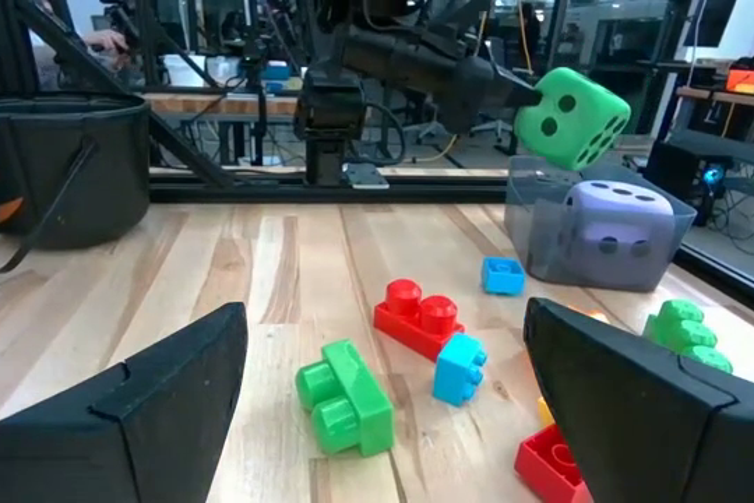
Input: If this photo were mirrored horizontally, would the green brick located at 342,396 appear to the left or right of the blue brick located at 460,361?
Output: Right.
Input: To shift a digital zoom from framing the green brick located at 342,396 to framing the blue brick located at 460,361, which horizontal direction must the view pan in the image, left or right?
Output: Right.
